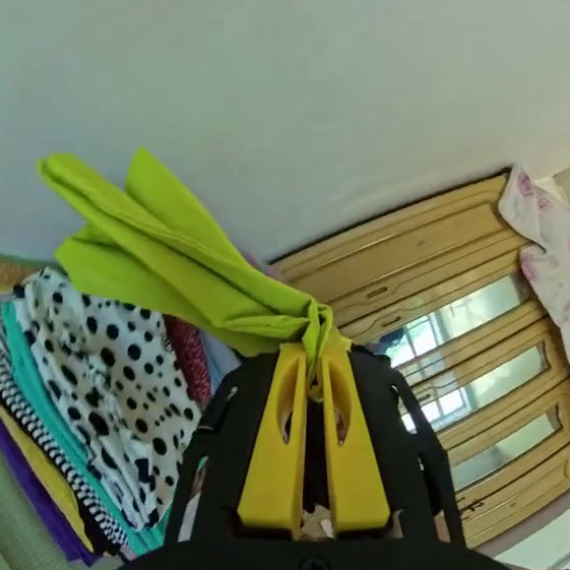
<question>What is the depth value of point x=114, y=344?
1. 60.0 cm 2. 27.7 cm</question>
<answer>1</answer>
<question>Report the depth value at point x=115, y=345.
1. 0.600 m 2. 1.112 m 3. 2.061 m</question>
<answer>1</answer>
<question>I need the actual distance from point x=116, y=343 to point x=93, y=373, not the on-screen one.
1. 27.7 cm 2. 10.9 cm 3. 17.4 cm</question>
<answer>2</answer>
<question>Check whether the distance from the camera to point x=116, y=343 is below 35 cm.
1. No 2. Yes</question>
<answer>1</answer>
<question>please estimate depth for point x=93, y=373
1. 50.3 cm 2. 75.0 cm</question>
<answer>1</answer>
